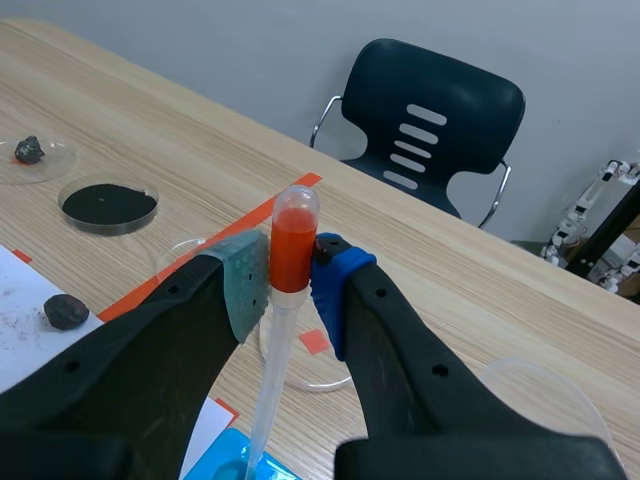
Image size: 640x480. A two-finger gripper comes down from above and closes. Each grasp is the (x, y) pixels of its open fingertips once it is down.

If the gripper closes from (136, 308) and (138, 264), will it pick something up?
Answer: No

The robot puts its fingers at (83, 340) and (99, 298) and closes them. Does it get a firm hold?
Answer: No

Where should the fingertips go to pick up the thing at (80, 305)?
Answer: [[34, 316], [99, 318]]

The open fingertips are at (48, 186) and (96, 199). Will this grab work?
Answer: Yes

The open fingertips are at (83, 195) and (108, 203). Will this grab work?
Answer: No

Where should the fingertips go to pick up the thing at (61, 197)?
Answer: [[58, 185], [97, 194]]

